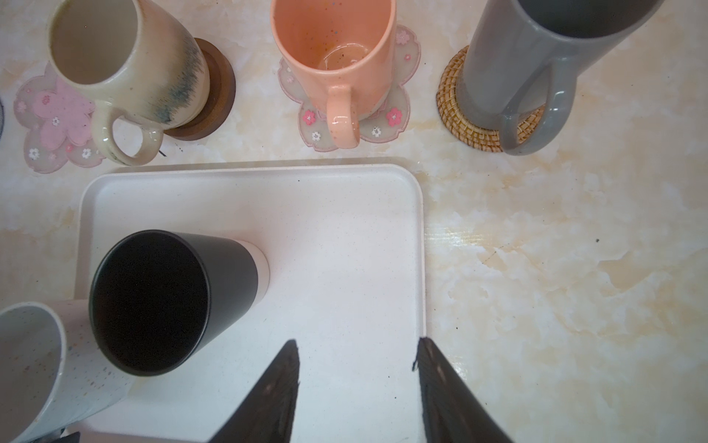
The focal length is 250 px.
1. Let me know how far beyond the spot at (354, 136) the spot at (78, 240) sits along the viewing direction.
Around 3.6 in
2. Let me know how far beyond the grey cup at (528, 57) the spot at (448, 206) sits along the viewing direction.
Around 3.8 in
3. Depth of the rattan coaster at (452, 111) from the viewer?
Around 9.7 in
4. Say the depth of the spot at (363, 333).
Around 9.5 in
